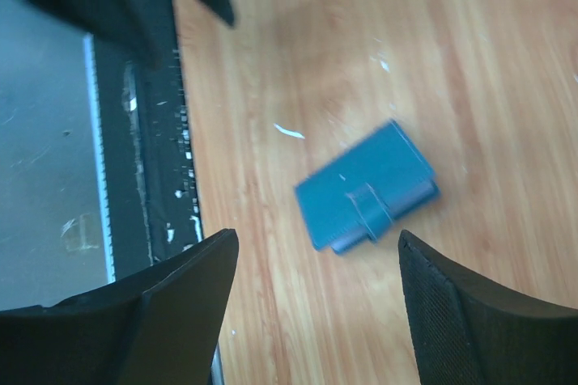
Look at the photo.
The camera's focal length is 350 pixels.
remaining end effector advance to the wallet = 0.09 meters.
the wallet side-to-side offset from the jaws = Right 0.04 meters.
